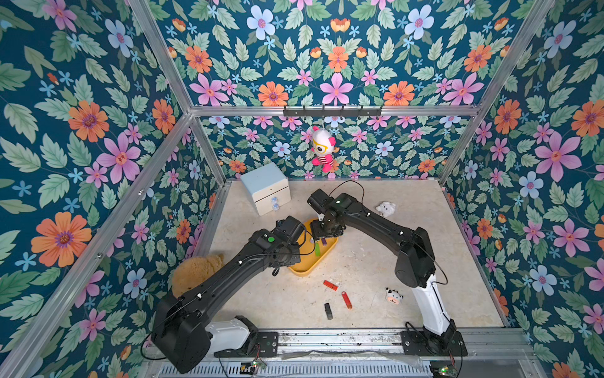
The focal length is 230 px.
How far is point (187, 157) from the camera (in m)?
0.980
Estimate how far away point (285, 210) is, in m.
1.112
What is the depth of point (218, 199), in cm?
121.2
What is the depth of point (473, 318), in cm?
80.4
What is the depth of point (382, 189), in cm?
119.6
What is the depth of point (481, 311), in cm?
82.2
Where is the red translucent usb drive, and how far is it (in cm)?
(347, 300), 84.2 cm
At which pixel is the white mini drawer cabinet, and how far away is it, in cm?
(269, 186), 98.5 cm
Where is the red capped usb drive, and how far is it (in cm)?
(335, 288), 86.6 cm
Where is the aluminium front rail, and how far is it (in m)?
(339, 353), 0.736 m
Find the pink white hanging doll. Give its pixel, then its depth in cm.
(324, 148), 99.1 cm
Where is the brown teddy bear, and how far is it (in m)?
(191, 268), 0.701 m
